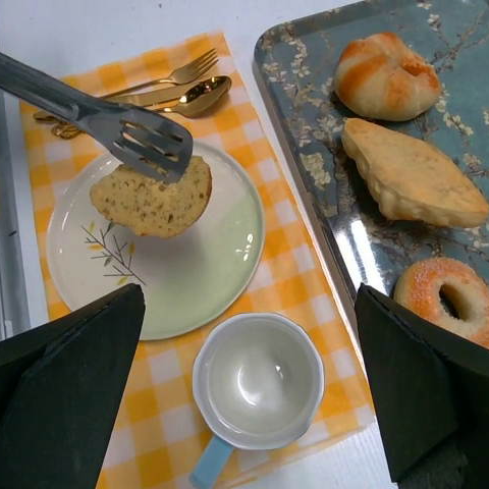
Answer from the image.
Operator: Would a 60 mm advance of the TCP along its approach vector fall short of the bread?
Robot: Yes.
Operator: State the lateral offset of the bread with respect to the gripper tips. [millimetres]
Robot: Left 79 mm.
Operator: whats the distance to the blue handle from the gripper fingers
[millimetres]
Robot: 152 mm.
